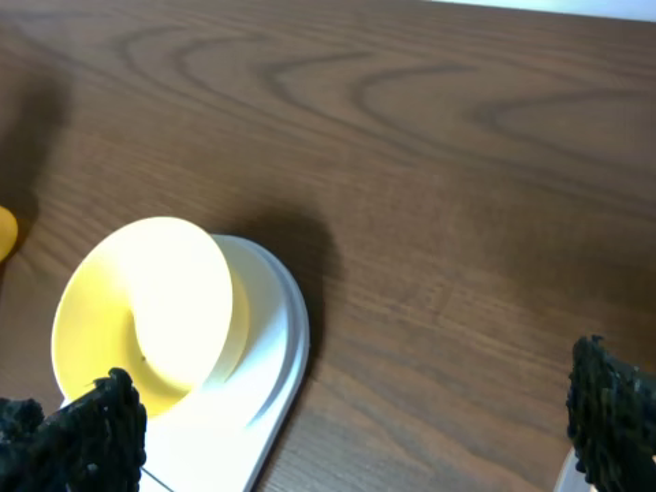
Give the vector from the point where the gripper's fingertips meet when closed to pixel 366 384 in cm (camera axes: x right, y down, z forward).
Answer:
(2.3, 5.5, 19.0)

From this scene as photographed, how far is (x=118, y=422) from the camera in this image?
3.51 inches

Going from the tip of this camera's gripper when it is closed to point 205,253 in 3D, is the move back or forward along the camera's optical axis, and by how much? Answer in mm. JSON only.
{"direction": "forward", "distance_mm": 167}

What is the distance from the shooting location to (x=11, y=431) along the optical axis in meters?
0.072

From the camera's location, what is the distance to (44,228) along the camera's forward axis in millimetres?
418

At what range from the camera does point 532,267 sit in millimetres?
281

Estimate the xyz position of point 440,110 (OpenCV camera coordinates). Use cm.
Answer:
(8.8, -10.6, 34.1)

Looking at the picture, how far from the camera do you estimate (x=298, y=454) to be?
28.2cm

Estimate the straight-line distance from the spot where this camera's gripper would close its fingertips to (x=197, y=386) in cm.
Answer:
15.0

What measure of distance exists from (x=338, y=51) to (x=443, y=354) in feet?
0.899

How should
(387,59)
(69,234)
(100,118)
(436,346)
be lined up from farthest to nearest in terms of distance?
1. (100,118)
2. (69,234)
3. (387,59)
4. (436,346)

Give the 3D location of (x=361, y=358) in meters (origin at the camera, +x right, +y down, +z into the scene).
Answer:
(0.022, 0.074, 0.291)

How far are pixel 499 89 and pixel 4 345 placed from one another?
45.7cm

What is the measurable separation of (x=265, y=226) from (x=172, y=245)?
85mm

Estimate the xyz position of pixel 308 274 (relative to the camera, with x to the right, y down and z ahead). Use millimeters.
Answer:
(-14, 20, 324)

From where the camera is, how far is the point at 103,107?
1.498ft

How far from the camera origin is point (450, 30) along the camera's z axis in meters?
0.364

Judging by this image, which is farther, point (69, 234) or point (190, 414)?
point (69, 234)

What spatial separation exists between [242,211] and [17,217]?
0.244 metres

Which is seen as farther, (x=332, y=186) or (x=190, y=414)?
(x=332, y=186)

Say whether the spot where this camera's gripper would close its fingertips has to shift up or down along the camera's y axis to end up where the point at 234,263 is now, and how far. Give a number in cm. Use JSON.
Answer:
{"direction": "up", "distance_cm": 2.3}

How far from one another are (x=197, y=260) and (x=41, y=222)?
242 millimetres

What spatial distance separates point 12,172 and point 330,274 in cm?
36.8

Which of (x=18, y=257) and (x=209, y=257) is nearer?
(x=209, y=257)

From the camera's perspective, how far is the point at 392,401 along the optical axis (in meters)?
0.276

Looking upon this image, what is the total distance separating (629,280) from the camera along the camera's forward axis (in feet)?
0.859

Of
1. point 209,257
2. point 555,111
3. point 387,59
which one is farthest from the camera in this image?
point 387,59
